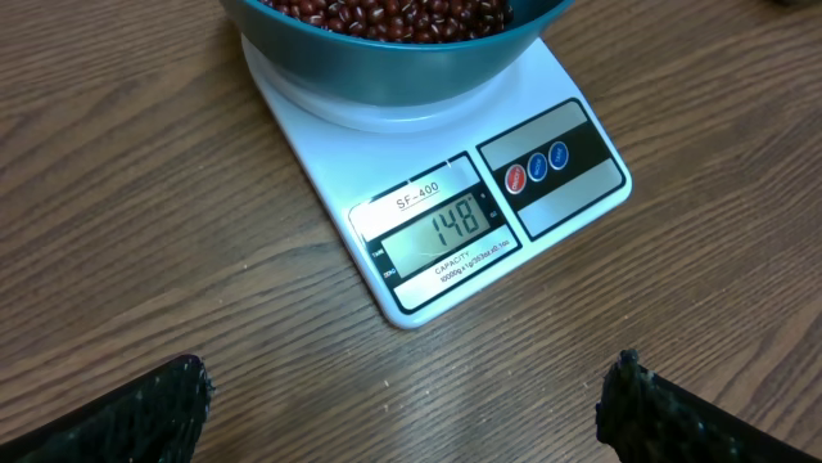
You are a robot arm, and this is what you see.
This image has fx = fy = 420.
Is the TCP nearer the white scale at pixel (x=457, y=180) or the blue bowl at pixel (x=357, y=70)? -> blue bowl
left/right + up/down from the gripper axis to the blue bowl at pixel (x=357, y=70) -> left by 1.8 cm; up by 5.9 cm
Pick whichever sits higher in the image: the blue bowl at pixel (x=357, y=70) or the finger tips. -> the blue bowl at pixel (x=357, y=70)
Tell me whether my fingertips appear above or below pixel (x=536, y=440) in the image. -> above
